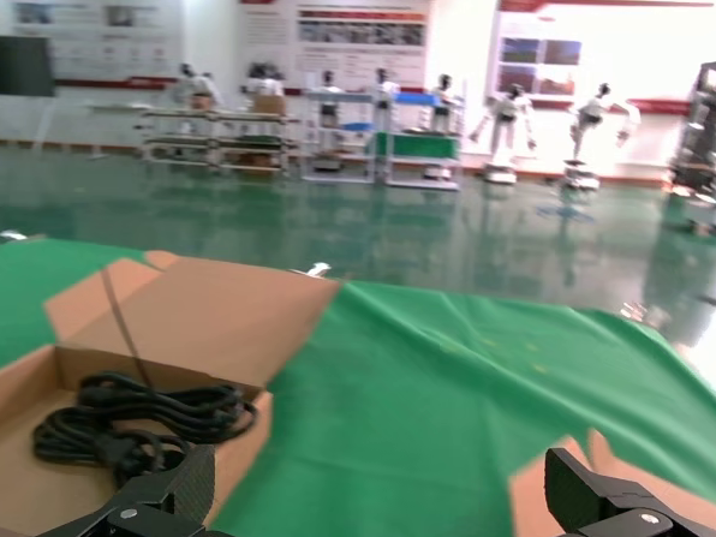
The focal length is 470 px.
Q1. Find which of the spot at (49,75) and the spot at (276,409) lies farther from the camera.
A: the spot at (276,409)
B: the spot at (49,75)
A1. B

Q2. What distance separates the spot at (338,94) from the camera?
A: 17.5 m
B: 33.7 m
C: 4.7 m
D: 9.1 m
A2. C

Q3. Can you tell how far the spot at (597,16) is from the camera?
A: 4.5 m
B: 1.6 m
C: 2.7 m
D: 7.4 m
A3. A

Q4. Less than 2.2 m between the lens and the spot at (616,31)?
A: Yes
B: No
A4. B

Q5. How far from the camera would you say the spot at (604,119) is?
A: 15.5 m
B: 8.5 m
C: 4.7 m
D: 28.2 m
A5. C

